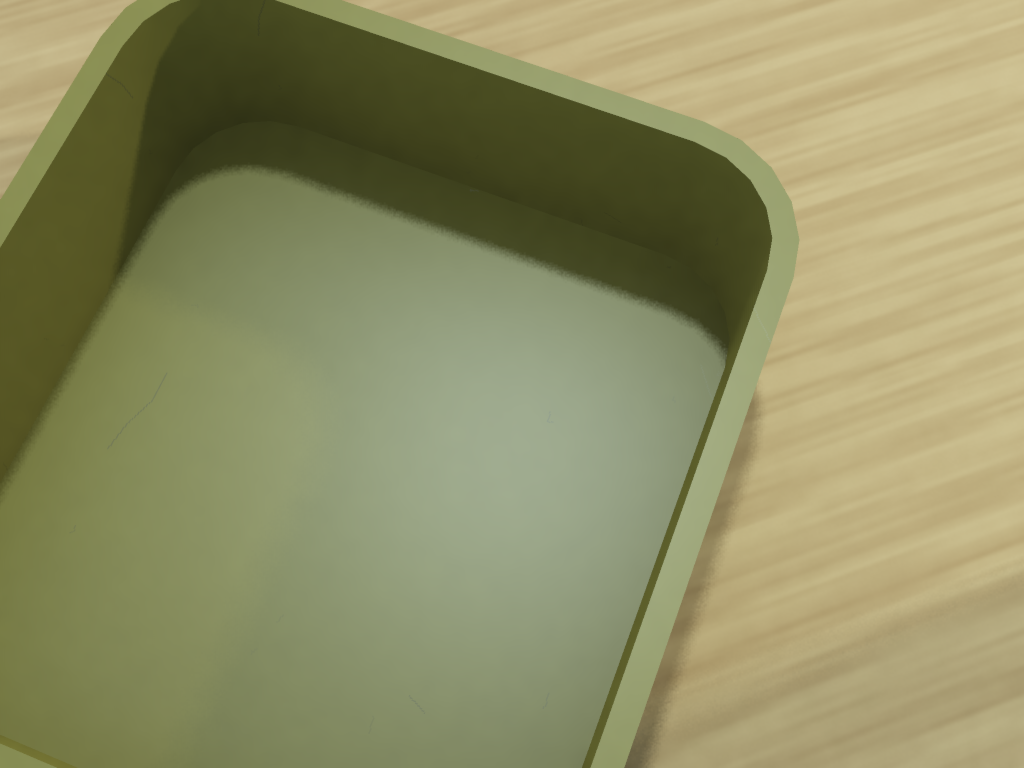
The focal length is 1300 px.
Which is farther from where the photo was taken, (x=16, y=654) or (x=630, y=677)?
(x=16, y=654)

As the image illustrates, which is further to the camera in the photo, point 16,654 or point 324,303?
point 324,303

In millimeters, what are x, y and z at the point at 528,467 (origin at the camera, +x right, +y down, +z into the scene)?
(4, 19, 294)

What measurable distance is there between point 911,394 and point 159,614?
0.582 ft

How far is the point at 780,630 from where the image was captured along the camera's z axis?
0.284 metres

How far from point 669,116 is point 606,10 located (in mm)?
86

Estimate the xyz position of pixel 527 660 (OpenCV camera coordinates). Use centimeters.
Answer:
(0.3, 5.9, 27.8)

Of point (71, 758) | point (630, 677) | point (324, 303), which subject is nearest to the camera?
point (630, 677)

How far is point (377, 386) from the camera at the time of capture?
301mm

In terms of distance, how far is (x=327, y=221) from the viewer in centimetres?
31.6

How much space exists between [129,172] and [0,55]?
69 millimetres

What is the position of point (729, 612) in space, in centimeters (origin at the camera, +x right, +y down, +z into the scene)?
(4.8, 5.0, 28.5)

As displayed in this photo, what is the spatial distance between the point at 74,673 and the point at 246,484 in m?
0.053

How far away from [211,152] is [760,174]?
13.9 cm

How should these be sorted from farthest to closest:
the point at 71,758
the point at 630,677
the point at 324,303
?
the point at 324,303, the point at 71,758, the point at 630,677

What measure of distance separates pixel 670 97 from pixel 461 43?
0.256ft

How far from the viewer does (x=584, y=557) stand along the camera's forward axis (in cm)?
28.6

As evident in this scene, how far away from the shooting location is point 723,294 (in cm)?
30.5

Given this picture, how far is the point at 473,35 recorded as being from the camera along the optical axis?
341 millimetres

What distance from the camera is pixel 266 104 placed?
32.0 centimetres

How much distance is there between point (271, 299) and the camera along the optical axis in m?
0.308

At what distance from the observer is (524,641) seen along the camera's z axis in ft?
0.916
